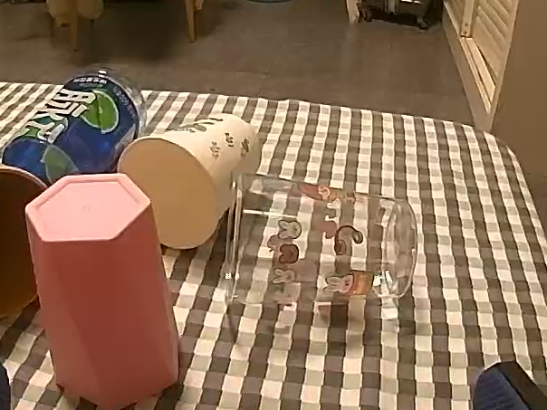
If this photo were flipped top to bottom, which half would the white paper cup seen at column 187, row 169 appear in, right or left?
left

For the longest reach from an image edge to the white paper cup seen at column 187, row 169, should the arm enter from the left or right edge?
right

